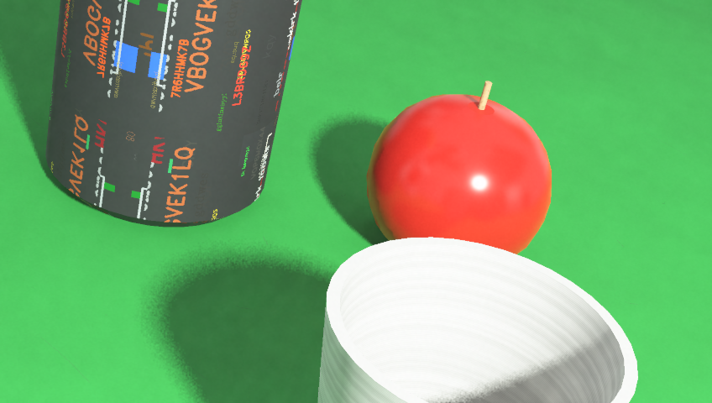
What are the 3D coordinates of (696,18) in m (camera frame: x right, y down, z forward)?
(0.215, -0.115, 0.758)

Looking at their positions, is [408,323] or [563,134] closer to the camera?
[408,323]

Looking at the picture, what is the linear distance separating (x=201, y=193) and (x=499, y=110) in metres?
0.109

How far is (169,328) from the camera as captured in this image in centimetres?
37.9

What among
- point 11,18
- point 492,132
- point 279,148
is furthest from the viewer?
point 11,18

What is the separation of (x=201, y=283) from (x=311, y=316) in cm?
3.9

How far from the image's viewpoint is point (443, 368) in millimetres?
312

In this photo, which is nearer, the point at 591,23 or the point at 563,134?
the point at 563,134

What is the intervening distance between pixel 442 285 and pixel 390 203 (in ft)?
0.380

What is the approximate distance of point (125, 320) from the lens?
377 millimetres

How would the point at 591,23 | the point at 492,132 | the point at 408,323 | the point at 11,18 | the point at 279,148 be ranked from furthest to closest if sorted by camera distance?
1. the point at 591,23
2. the point at 11,18
3. the point at 279,148
4. the point at 492,132
5. the point at 408,323

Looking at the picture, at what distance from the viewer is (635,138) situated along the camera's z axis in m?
0.580

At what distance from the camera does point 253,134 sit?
0.419m

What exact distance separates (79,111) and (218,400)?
0.116 metres

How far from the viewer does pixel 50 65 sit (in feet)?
1.690

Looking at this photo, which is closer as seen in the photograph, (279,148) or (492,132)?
(492,132)

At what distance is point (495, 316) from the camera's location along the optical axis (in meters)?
0.305

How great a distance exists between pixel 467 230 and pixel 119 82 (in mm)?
126

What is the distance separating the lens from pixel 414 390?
31.4 cm

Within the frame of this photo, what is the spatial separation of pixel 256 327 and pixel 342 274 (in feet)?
0.387

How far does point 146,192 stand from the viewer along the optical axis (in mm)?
412

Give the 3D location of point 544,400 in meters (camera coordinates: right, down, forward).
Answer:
(0.047, 0.050, 0.300)

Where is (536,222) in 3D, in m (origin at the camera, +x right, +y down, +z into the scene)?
(0.063, 0.007, 0.422)
